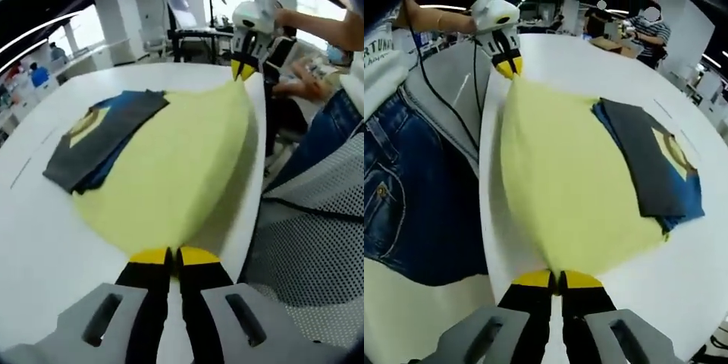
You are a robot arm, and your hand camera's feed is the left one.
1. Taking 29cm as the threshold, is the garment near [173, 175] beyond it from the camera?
no
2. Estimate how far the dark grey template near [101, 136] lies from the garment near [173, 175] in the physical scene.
about 19.2cm
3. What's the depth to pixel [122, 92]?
about 41.3cm
